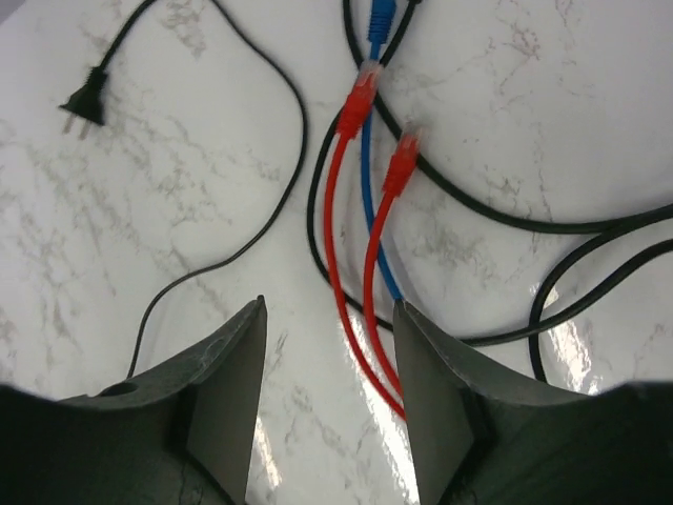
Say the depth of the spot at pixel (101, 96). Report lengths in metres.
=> 0.330
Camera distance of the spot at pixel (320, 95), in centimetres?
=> 26.4
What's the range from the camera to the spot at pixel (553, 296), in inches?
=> 8.8
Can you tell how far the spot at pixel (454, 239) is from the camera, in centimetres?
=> 23.9
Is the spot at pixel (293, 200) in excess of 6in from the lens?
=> yes
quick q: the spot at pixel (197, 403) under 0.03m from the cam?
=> no
